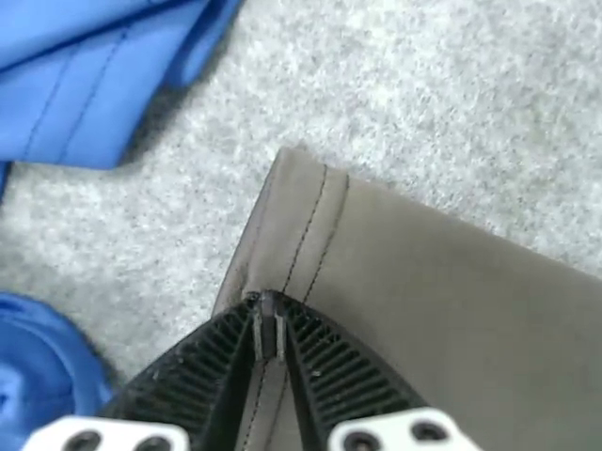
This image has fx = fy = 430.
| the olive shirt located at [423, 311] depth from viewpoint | 127 mm |
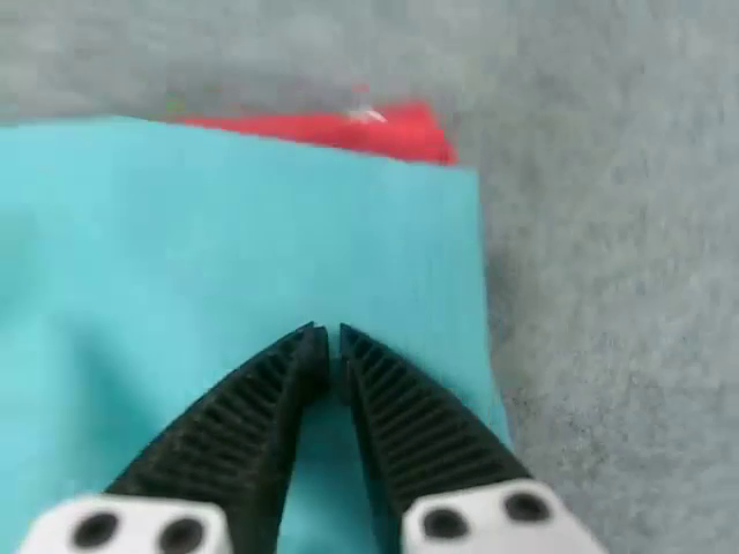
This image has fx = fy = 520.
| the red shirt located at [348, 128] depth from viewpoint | 182 mm |
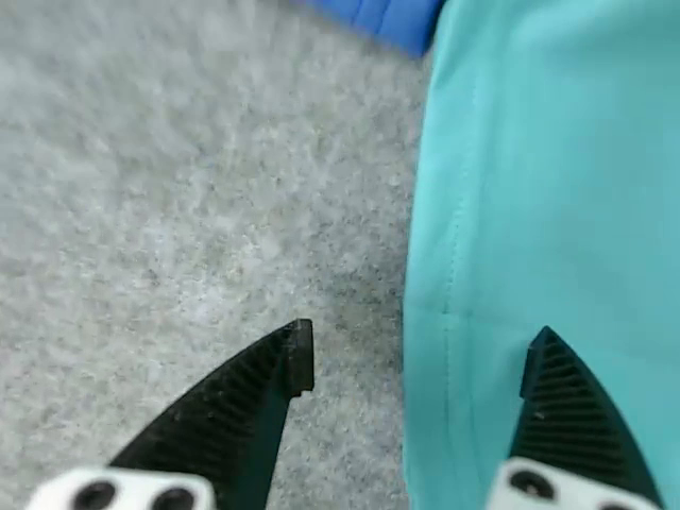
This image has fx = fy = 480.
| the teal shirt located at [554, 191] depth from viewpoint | 128 mm |
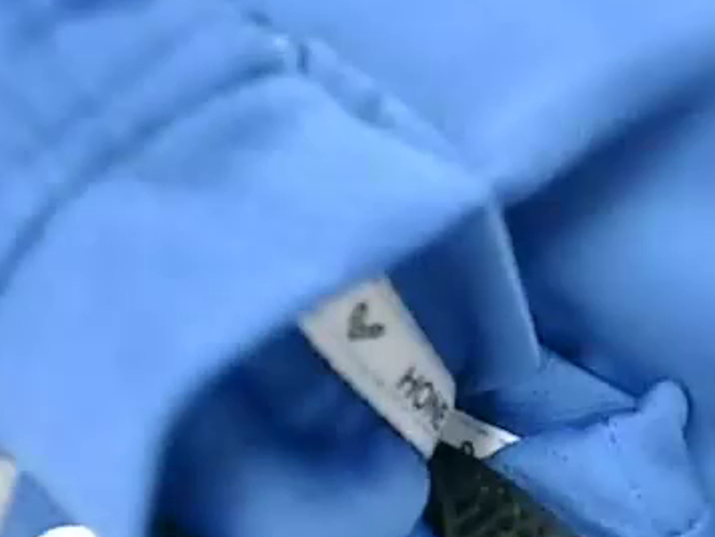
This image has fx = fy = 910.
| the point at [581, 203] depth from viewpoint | 134 mm |
